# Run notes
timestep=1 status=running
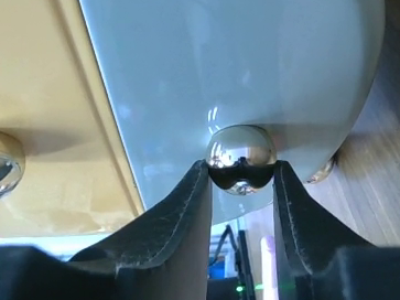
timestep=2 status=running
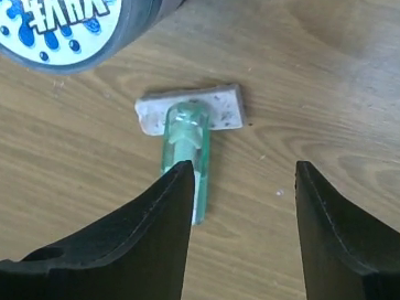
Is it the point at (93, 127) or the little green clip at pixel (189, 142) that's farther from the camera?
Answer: The point at (93, 127)
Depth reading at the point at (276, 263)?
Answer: About 27.3 cm
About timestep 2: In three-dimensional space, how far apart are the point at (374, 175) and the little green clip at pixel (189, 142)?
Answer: About 9.9 cm
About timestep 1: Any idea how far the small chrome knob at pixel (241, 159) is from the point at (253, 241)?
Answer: About 48.9 cm
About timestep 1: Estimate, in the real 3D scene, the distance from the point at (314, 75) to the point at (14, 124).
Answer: About 8.8 cm
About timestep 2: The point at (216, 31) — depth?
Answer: About 20.6 cm
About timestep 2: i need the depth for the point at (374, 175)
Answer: About 22.2 cm
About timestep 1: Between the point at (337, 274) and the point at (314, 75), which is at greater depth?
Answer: The point at (314, 75)
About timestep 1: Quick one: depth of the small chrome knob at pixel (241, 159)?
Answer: About 13.0 cm
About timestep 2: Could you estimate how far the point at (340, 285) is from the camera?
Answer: About 6.6 cm
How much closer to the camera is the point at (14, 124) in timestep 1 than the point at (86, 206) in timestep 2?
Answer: 15.7 cm
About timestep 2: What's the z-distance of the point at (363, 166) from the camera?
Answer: About 22.0 cm
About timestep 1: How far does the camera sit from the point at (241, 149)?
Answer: About 13.0 cm
